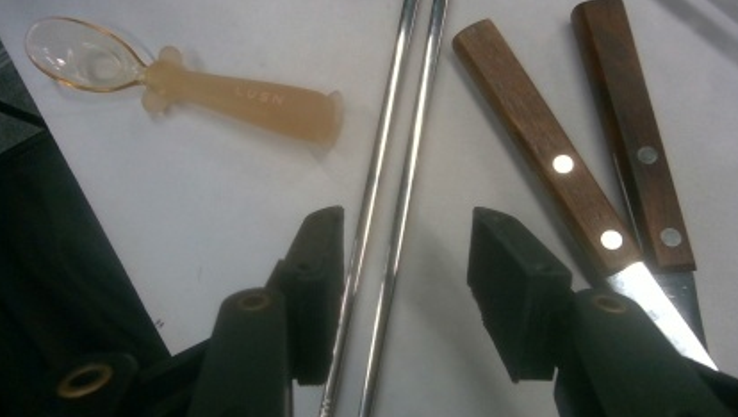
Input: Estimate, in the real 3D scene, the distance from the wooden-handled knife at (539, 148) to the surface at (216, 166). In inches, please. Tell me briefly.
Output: Approximately 4.6 inches.
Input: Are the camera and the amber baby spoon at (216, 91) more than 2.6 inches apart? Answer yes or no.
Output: yes
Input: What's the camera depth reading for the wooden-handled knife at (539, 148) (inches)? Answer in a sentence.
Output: Its depth is about 5.0 inches.
